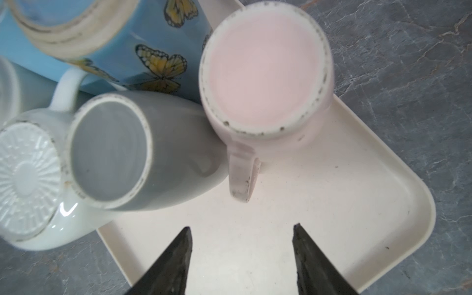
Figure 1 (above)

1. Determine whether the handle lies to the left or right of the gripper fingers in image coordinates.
left
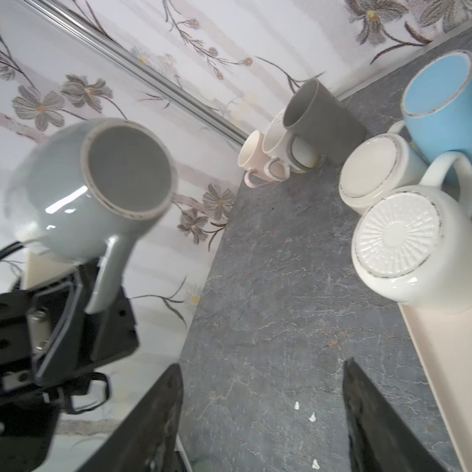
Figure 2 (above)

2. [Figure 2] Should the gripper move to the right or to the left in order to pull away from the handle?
left
